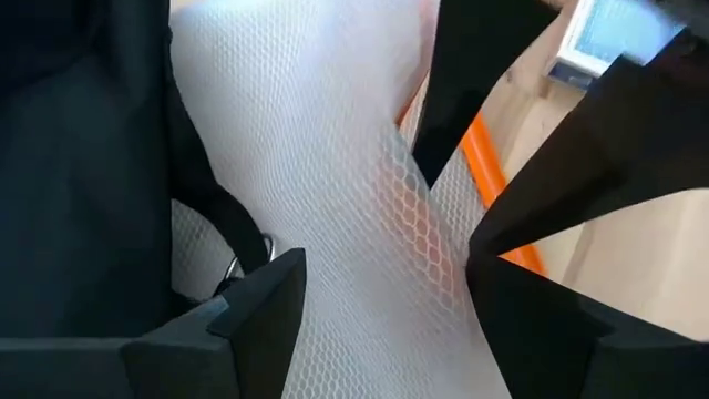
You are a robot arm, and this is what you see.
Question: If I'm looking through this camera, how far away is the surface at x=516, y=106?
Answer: 215 mm

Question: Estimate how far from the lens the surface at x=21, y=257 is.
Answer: 122 mm

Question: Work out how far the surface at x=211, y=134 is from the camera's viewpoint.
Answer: 162 mm

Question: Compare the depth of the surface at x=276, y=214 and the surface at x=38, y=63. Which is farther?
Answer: The surface at x=38, y=63

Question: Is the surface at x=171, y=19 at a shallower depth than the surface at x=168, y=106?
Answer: No

